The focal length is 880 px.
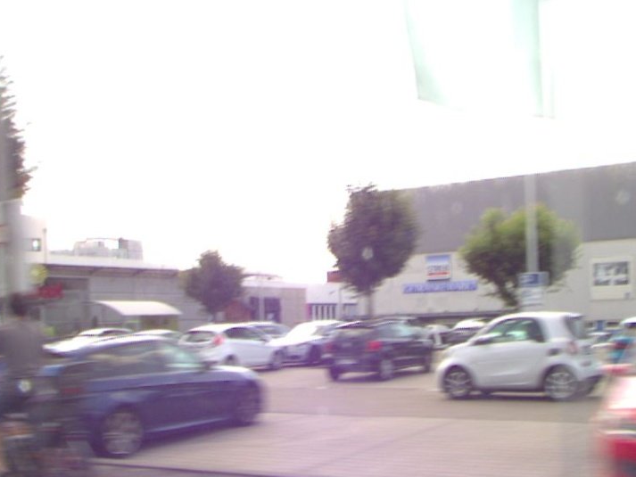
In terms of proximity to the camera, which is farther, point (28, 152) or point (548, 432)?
point (28, 152)

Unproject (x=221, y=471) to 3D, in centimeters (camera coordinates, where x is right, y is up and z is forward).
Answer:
(-96, -221, 847)

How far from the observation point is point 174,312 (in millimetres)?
49738

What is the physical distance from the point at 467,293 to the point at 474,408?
53675mm

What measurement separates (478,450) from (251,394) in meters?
4.07

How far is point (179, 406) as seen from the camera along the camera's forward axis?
11.2m

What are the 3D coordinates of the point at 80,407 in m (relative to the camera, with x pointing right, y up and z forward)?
(-1.91, -1.31, 6.90)

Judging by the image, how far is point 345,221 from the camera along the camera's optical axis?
27.9 meters

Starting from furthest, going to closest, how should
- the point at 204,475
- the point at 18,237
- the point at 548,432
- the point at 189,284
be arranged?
the point at 189,284, the point at 548,432, the point at 18,237, the point at 204,475

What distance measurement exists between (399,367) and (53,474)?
1591cm

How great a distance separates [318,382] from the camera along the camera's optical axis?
22.1 m

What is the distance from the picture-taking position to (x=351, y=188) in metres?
28.6

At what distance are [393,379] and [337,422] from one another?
9414 millimetres

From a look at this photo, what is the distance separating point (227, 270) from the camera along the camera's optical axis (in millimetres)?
50863

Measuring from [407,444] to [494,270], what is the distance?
106 feet

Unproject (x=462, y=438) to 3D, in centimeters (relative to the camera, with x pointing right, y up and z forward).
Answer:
(181, -241, 1085)

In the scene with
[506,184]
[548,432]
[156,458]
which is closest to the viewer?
[156,458]

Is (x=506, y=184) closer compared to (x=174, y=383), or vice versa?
(x=174, y=383)

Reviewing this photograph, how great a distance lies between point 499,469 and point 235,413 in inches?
188

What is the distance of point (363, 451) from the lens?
10118 mm

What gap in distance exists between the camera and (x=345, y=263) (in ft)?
90.8

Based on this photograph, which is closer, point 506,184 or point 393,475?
point 393,475

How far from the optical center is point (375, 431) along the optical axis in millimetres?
11593
